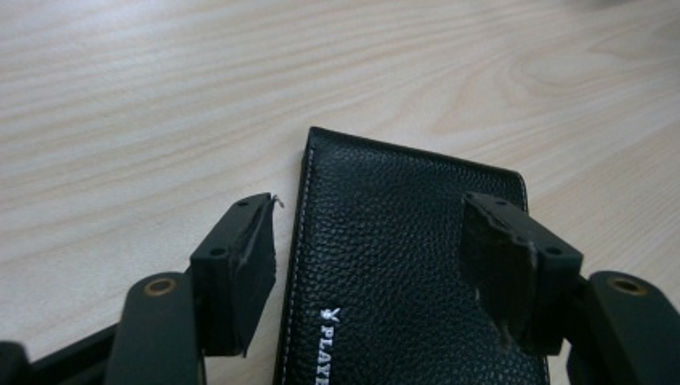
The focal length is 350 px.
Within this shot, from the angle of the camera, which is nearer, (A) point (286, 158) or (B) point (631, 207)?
(A) point (286, 158)

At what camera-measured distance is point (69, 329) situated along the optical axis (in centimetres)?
10.6

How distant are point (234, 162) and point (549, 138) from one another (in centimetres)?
17.1

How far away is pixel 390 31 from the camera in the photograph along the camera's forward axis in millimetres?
197

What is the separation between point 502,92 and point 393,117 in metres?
0.077

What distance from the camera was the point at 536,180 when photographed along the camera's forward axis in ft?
0.591

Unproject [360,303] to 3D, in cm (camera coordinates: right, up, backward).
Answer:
(0.7, -3.8, -11.8)

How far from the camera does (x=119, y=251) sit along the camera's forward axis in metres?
0.118

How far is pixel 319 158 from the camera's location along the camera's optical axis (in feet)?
0.447

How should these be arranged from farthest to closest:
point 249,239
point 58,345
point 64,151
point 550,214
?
point 550,214 → point 64,151 → point 58,345 → point 249,239

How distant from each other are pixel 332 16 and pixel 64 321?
17.9 cm

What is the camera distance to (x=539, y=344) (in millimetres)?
70

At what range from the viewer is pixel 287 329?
112mm

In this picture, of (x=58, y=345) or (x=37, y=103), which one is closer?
(x=58, y=345)

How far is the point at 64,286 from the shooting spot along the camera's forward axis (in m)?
0.110

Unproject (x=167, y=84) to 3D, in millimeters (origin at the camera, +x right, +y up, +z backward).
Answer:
(-74, 46, -148)
